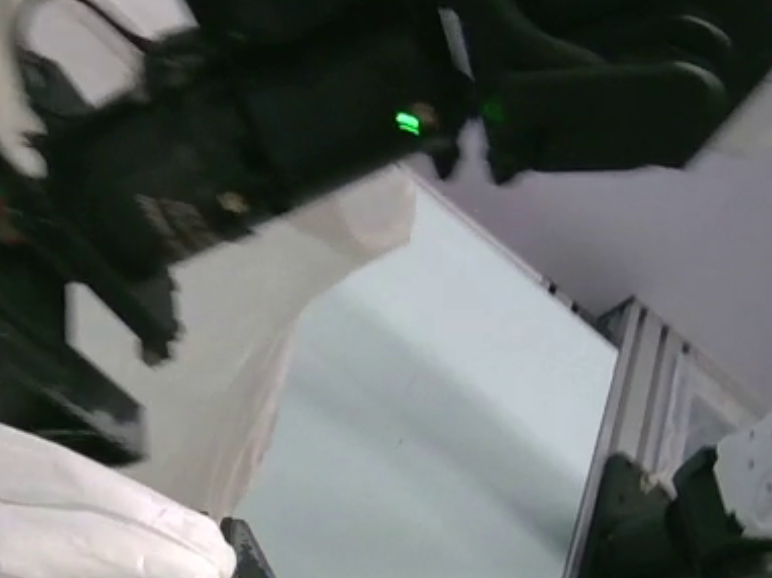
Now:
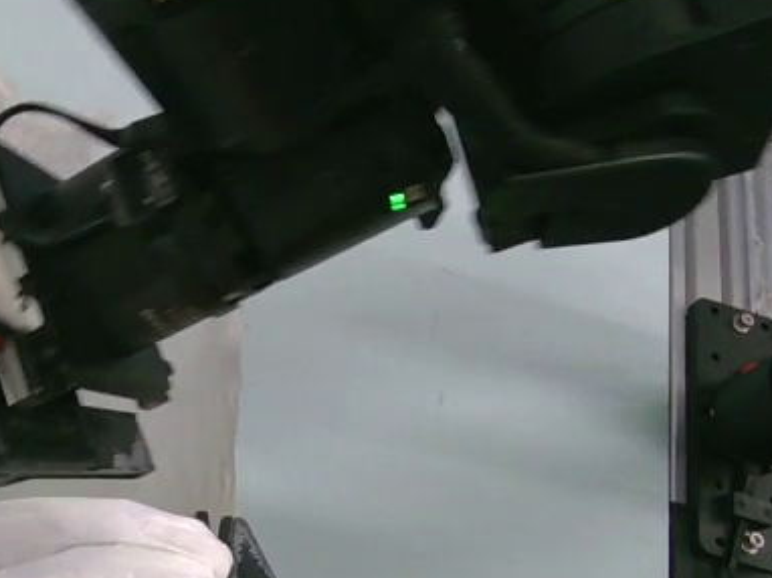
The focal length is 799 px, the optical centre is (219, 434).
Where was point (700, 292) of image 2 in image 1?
[621, 447]
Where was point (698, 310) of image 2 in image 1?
[616, 461]
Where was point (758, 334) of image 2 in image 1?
[657, 496]
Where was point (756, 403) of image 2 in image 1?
[650, 532]
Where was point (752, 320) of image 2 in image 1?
[655, 482]
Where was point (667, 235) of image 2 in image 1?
[606, 391]
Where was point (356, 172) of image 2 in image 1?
moved
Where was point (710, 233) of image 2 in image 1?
[638, 405]
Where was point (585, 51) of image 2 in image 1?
moved
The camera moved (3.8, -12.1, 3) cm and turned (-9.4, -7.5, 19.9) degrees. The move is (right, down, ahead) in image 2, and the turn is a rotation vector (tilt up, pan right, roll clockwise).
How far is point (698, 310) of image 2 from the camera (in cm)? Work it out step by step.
Same point in image 1: (616, 461)
Lens distortion: small
With the camera's turn undone = (616, 461) rotated by (9.4, 7.5, -19.9) degrees = (725, 158)
Shift in y = 158 - 310 = -152 px
Pixels from centre = 158 - 434 = -276 px
Depth = (focal length × move down - pixels from centre × move ahead) / shift = (799 × (-12.1) - (-276) × 3) / (-152) = (-9667.9 - (-828)) / (-152) = -8839.9 / (-152) = 58.2 cm
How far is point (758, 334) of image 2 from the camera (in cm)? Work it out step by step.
Same point in image 1: (657, 496)
Lens distortion: too large to triangulate
Depth by eye ≈ 57.1 cm
